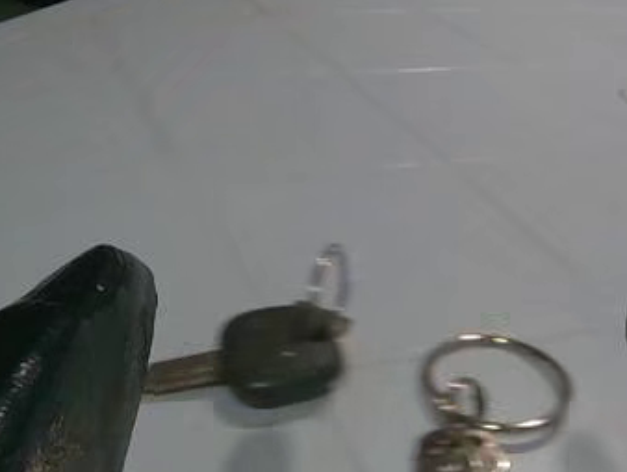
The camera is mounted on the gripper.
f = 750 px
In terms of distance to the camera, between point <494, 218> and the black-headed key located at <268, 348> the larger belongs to point <494, 218>.
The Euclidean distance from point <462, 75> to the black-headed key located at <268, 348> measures 275mm.
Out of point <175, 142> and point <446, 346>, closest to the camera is point <446, 346>.
